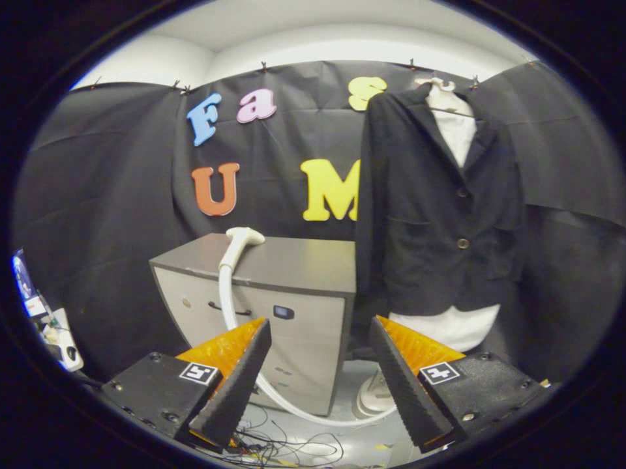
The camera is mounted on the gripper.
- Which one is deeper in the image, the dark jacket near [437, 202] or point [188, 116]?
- point [188, 116]
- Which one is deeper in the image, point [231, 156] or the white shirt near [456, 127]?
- point [231, 156]
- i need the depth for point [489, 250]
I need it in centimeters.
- about 36.2 centimeters
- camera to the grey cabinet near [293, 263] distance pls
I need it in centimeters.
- about 47.2 centimeters
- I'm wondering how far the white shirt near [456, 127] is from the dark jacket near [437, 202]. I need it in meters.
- about 0.228 meters
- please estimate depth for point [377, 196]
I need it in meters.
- about 0.449 meters
